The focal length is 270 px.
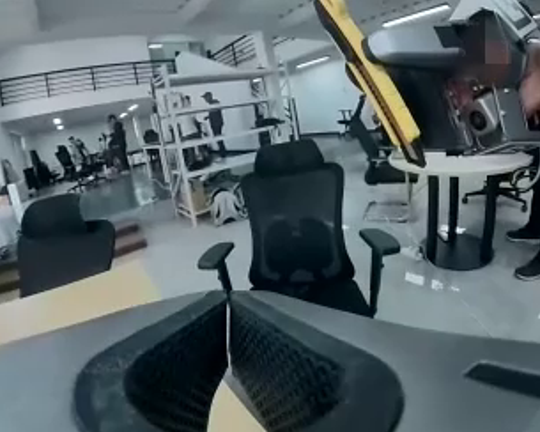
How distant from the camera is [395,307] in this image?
64.30 inches

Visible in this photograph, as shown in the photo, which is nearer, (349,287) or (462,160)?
(349,287)

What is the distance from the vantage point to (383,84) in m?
0.181

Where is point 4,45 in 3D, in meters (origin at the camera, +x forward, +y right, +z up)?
(1.780, -3.047, 1.882)

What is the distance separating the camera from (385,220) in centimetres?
275.8

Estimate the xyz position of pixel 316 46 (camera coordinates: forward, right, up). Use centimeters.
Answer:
(454.8, 98.6, 318.2)

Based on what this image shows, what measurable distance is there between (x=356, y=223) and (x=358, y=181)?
1.462 meters

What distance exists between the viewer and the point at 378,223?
271.3 centimetres

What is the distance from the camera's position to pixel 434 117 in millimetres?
210

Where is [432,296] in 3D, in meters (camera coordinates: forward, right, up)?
(1.640, 1.031, -0.530)

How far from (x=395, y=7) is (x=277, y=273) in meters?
5.230

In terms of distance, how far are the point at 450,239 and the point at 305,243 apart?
1566mm

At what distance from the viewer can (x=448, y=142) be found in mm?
215

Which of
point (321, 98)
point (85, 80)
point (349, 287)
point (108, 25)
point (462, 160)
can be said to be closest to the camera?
point (349, 287)

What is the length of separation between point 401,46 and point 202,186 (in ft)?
10.650

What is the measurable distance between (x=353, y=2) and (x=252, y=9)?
1729 millimetres

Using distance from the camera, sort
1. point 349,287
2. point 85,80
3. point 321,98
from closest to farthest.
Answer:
1. point 349,287
2. point 85,80
3. point 321,98

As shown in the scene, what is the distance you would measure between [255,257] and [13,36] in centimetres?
352.1

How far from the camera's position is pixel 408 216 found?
8.928ft

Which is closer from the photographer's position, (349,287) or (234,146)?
(349,287)

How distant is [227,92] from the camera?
5.429 meters

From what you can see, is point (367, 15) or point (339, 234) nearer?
point (339, 234)

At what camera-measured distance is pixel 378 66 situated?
0.586 ft
